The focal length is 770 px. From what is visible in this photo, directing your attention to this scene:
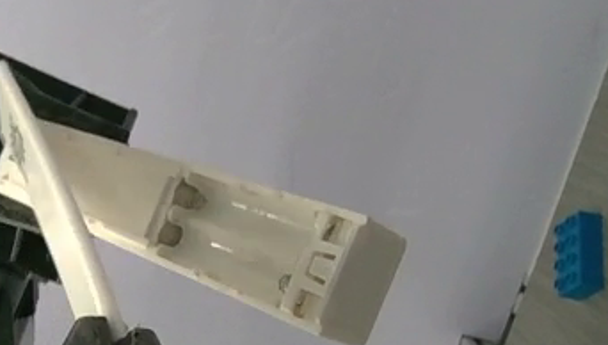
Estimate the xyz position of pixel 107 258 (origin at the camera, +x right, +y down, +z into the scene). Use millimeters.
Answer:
(-208, 91, 791)

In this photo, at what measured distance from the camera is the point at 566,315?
2.231 feet

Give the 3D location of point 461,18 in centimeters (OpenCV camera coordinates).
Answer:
(13.8, -13.9, 77.5)

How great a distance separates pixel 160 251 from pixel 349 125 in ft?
1.943

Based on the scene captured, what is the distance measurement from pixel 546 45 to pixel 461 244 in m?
0.205

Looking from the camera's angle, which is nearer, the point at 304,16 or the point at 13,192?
the point at 13,192

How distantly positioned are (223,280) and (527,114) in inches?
25.98

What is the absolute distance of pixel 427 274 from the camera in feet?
2.748

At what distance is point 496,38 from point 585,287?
258 mm

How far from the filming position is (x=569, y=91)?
31.58 inches

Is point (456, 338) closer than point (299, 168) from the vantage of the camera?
No

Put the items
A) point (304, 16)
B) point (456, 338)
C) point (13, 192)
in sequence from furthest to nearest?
1. point (456, 338)
2. point (304, 16)
3. point (13, 192)

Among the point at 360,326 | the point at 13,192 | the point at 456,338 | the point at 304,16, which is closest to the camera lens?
the point at 360,326

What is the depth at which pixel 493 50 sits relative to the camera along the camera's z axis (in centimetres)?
78.6

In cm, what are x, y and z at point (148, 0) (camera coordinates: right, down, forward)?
(-14.9, -16.3, 73.6)

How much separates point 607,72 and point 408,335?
31.9 centimetres

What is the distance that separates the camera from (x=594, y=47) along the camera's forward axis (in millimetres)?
777

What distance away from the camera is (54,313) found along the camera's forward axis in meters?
0.780

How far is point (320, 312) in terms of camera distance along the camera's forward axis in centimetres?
17.3

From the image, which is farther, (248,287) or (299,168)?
(299,168)

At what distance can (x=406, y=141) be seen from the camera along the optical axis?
799mm

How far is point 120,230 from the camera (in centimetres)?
21.4

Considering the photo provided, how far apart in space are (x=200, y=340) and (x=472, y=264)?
29.3cm
